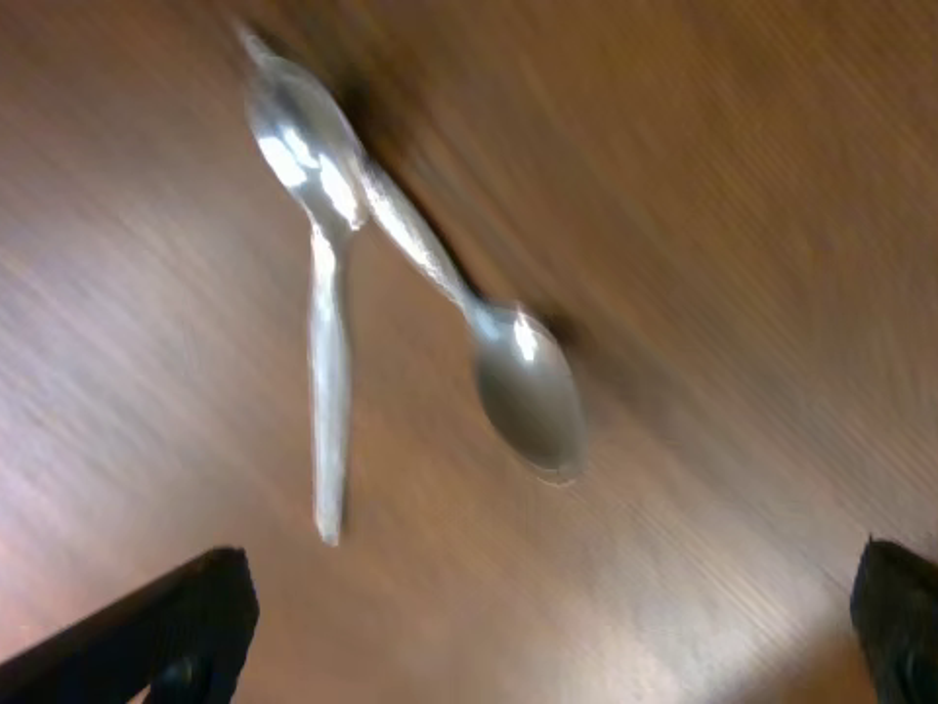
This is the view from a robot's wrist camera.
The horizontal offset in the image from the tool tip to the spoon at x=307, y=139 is 61 millimeters left.
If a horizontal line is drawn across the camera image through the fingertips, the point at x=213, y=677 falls below it.
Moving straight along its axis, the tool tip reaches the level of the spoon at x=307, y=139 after 91 millimeters.
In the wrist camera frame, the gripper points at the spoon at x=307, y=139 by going up.
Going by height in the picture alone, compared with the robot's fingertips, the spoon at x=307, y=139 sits higher.
